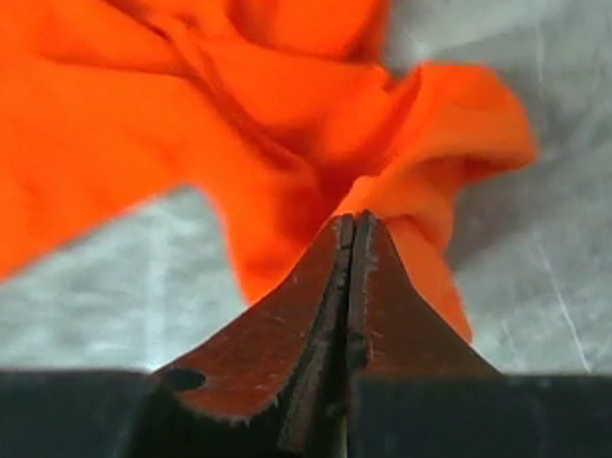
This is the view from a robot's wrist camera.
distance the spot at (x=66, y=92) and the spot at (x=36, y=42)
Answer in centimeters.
The distance is about 2.4 cm.
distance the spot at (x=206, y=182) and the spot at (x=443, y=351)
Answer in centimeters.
The distance is about 21.2 cm.
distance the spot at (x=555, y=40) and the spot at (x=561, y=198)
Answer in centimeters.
The distance is about 5.8 cm.
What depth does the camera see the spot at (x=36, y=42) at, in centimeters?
Somewhere near 31.7 cm.
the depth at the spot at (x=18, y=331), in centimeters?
Maybe 34.5 cm.
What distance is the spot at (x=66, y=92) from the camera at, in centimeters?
Roughly 31.5 cm.
